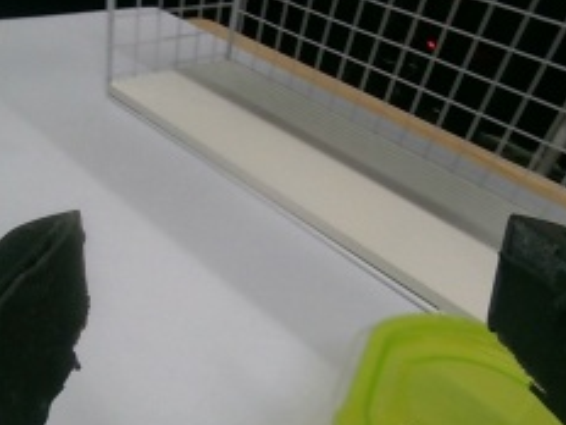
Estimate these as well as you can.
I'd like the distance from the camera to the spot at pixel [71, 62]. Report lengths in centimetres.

51.0

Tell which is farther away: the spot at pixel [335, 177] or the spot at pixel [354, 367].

spot at pixel [335, 177]

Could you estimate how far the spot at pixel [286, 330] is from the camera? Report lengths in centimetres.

28.5

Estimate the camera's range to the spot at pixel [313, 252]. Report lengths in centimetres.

34.6

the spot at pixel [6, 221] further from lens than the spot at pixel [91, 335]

yes

